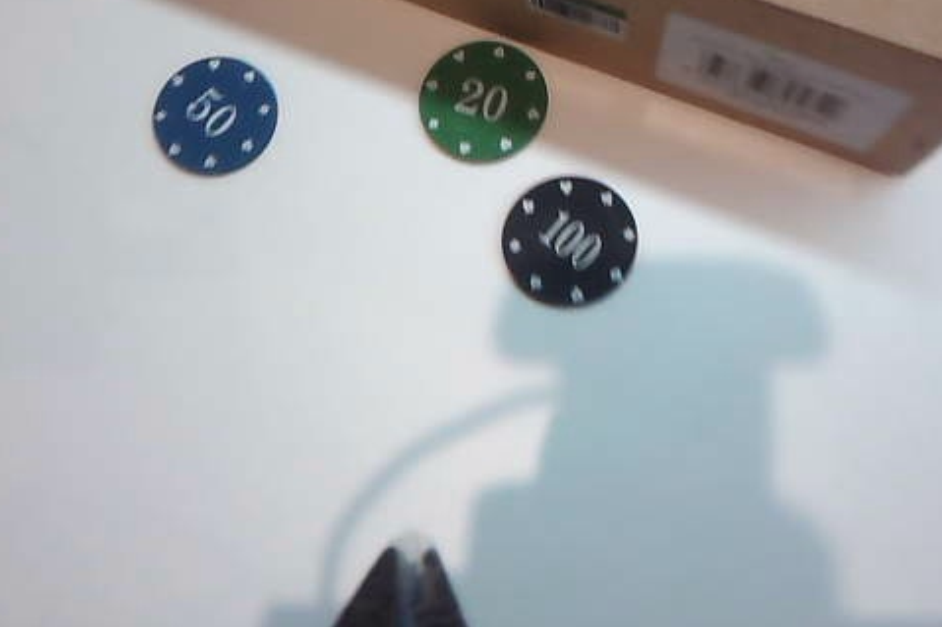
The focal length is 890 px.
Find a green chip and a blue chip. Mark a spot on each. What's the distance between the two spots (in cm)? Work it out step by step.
Green chip: pixel (484, 93), depth ≈ 26.7 cm
Blue chip: pixel (217, 109), depth ≈ 27.4 cm
Gap in the image plane ≈ 8.2 cm
Depth gap = 27.4 - 26.7 = 0.7 cm
Straight-line distance = sqrt(gap in the image plane^2 + depth gap^2) = sqrt(8.2^2 + 0.7^2) = 8.2 cm
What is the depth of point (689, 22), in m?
0.216
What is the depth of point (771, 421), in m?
0.240
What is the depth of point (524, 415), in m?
0.247
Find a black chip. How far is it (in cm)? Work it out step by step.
Pixel: (571, 236)
Opposite edges: (502, 241), (636, 241)
Apparent span = 636 - 502 = 134 px
True span ≈ 3.8 cm
Depth = focal length * true span / apparent span = 890 * 3.8 / 134 = 25.2 cm
